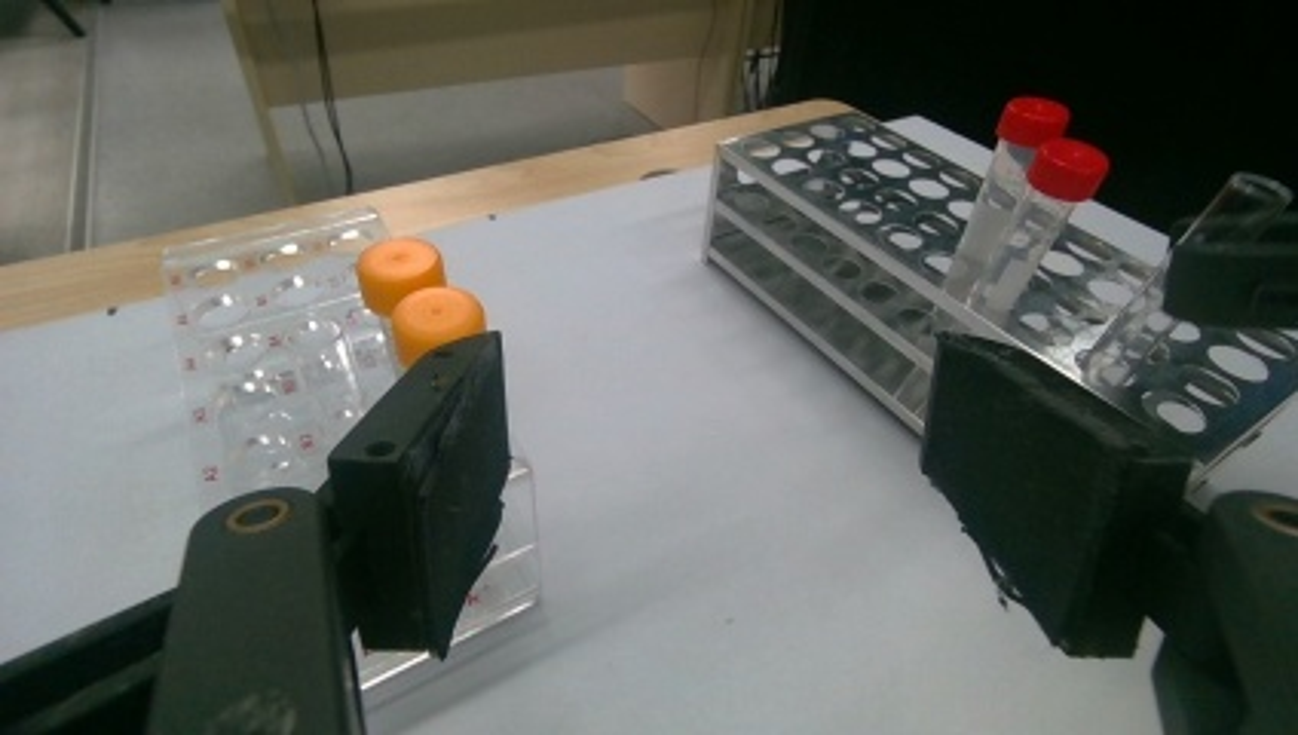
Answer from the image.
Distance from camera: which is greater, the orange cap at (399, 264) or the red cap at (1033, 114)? That's the red cap.
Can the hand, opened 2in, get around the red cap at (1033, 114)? Yes.
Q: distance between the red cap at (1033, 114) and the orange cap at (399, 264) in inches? Estimated: 8.6in.
